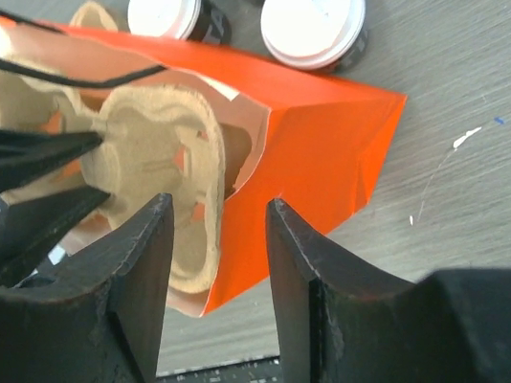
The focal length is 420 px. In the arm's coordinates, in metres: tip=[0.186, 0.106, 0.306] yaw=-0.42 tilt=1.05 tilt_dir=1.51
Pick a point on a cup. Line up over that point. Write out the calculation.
Cup: pixel (312, 14)
Going straight down, the gripper lands at: (386, 195)
Offset right in the picture ≈ -0.033 m
Offset up in the picture ≈ 0.151 m
Picture right, in the arm's axes = (cos(yaw), sin(yaw)) = (cos(-0.42), sin(-0.42)) = (0.913, -0.408)
Picture up, in the arm's axes = (-sin(yaw), cos(yaw)) = (0.408, 0.913)
Move = offset right × picture right + offset up × picture up = -0.033 × (0.913, -0.408) + 0.151 × (0.408, 0.913) = (0.031, 0.151) m
New position = tip + move = (0.186, 0.106) + (0.031, 0.151) = (0.217, 0.257) m
Distance to move = √(0.031² + 0.151²) = 0.154 m
Already lined up (within 0.02 m)? 0.154 ≥ 0.02, so no
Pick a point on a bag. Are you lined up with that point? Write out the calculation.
Bag: pixel (284, 129)
Going straight down, the gripper lands at: (386, 195)
Offset right in the picture ≈ 0.001 m
Offset up in the picture ≈ 0.035 m
Picture right, in the arm's axes = (cos(yaw), sin(yaw)) = (cos(-0.42), sin(-0.42)) = (0.913, -0.408)
Picture up, in the arm's axes = (-sin(yaw), cos(yaw)) = (0.408, 0.913)
Move = offset right × picture right + offset up × picture up = 0.001 × (0.913, -0.408) + 0.035 × (0.408, 0.913) = (0.015, 0.032) m
New position = tip + move = (0.186, 0.106) + (0.015, 0.032) = (0.201, 0.138) m
Distance to move = √(0.015² + 0.032²) = 0.035 m
Lined up (within 0.02 m)? 0.035 ≥ 0.02, so no
